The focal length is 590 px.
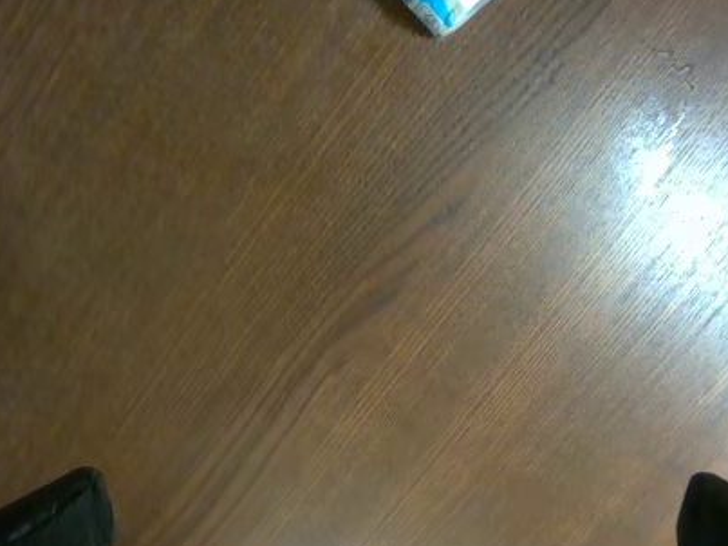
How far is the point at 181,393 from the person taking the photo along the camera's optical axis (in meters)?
0.285

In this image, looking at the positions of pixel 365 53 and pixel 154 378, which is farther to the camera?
pixel 154 378

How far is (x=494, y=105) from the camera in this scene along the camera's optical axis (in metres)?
0.269

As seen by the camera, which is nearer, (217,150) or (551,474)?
(217,150)

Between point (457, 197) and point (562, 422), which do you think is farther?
point (562, 422)

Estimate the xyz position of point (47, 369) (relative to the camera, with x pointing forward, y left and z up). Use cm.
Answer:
(27.5, 14.6, -4.5)

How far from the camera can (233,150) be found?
26.2 cm

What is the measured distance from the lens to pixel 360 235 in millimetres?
276

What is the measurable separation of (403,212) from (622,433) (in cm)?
17.7

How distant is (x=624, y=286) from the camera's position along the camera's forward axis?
0.297 m

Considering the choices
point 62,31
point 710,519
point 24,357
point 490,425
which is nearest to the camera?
point 710,519

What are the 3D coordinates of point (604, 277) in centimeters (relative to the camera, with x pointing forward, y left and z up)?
(29.4, -12.3, -0.2)

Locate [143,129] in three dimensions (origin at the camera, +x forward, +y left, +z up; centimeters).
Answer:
(25.6, 9.4, 6.1)

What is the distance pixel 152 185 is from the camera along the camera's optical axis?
0.859 ft

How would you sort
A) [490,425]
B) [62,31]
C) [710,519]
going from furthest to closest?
[490,425], [62,31], [710,519]

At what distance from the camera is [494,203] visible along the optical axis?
27.9cm

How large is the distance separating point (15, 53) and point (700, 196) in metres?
0.319

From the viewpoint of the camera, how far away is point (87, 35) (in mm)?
246

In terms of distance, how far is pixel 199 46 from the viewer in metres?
0.251

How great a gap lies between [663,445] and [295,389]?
21.1 cm

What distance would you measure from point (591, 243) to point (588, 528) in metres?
0.169

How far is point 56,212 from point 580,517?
1.033ft

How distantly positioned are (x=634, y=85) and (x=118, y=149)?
0.237 metres
